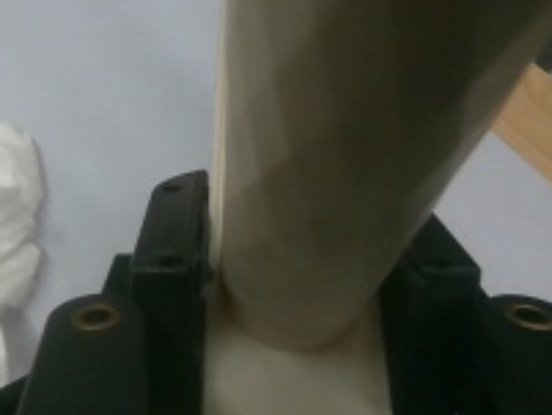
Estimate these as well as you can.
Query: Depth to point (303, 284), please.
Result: 0.07 meters, roughly.
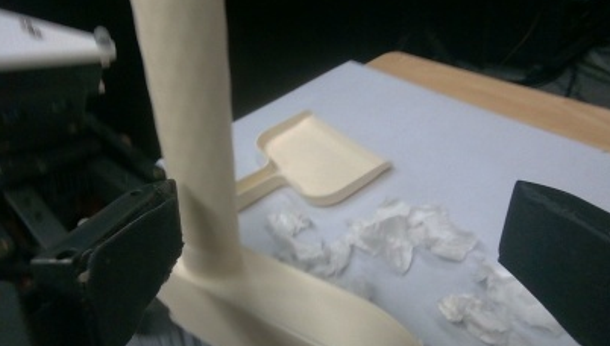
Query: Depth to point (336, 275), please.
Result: 0.28 meters, roughly.
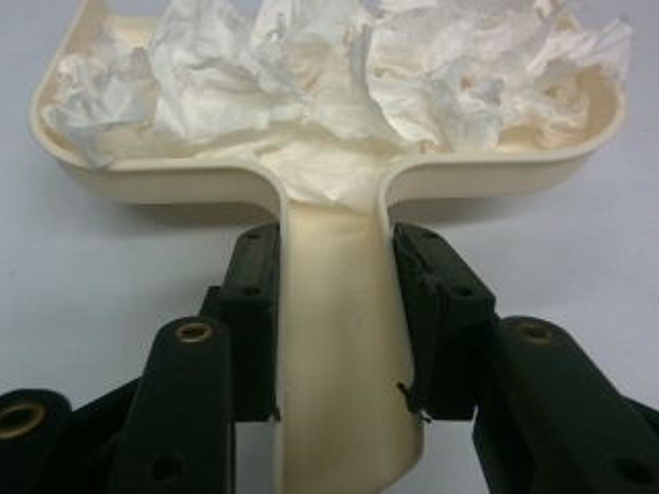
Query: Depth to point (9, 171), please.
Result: 0.17 meters, roughly.
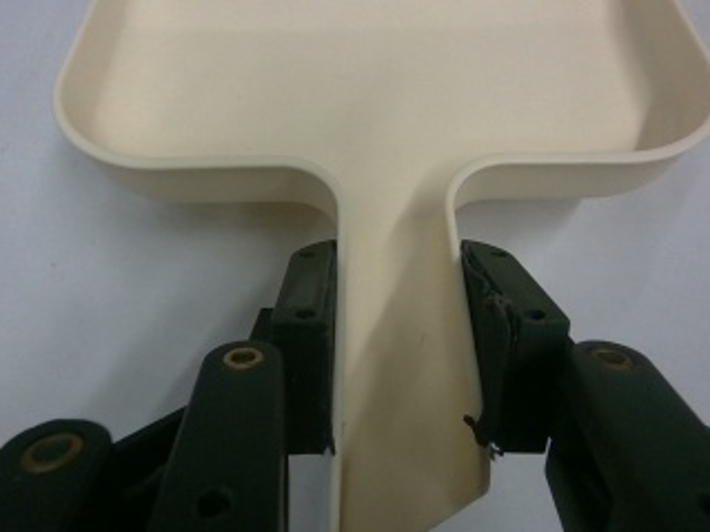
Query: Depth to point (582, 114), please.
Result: 0.14 meters, roughly.
